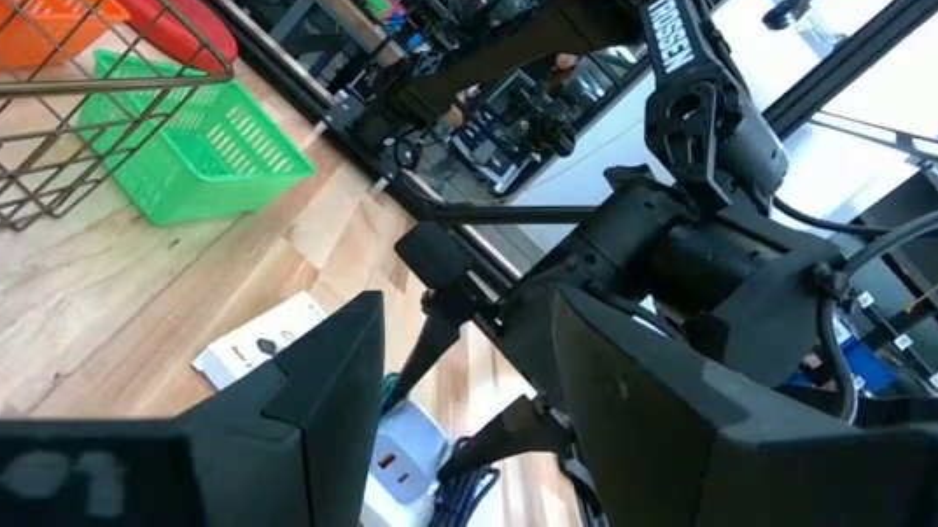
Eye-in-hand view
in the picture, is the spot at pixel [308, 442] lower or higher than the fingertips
lower
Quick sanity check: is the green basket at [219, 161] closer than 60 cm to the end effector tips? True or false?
true
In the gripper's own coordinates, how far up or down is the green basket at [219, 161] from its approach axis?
down: 0.064 m
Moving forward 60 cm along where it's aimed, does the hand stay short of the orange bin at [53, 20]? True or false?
false
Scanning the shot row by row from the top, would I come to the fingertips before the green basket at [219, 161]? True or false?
false
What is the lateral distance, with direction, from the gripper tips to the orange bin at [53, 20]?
left: 0.239 m
